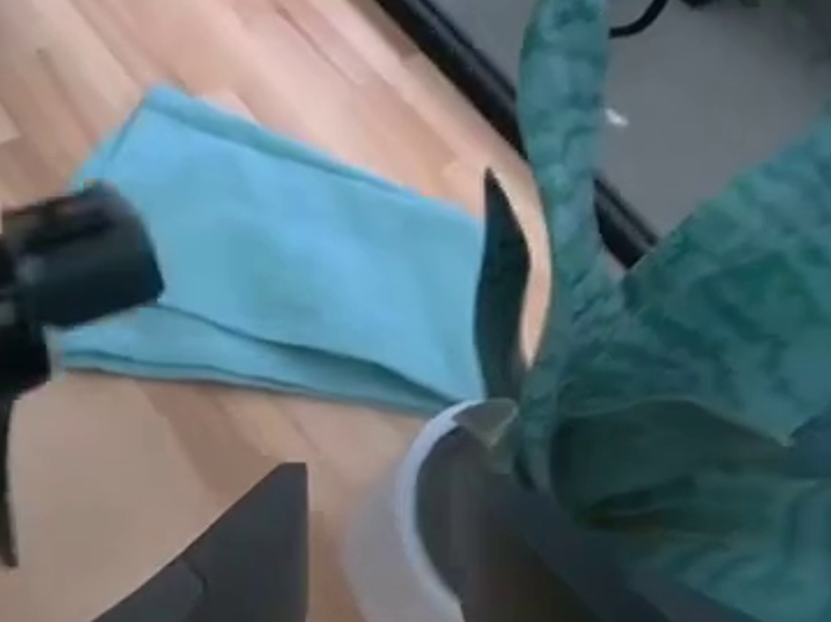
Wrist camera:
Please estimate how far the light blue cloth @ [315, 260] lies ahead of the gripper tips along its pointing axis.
The fingertips would draw level with the light blue cloth @ [315, 260] after a forward move of 272 millimeters.
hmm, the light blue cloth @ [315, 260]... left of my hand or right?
To bring the tool in line with the light blue cloth @ [315, 260], nudge it left.
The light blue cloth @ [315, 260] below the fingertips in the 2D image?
No.
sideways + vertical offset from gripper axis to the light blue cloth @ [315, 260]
The alignment correction needed for the light blue cloth @ [315, 260] in the gripper's frame is 12 millimeters to the left and 30 millimeters down.
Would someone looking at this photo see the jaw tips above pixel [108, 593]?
Yes.
